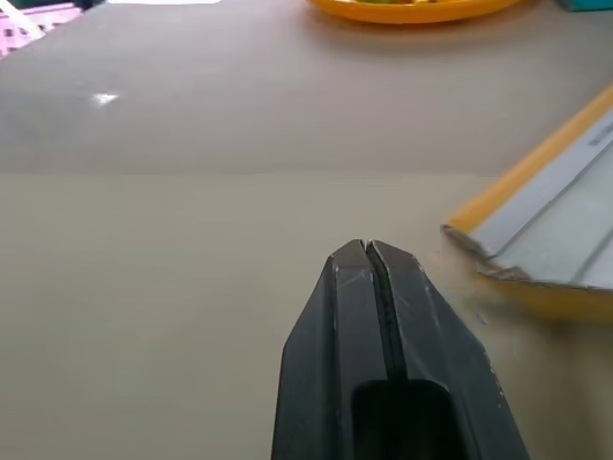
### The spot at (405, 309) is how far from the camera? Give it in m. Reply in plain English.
Looks like 0.069 meters.

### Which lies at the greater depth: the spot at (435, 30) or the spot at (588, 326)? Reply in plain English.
The spot at (435, 30) is deeper.

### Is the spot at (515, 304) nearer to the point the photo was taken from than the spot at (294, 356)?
No.

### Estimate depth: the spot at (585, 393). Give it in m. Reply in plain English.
Close to 0.103 meters.

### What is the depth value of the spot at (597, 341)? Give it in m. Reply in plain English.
Maybe 0.111 meters.

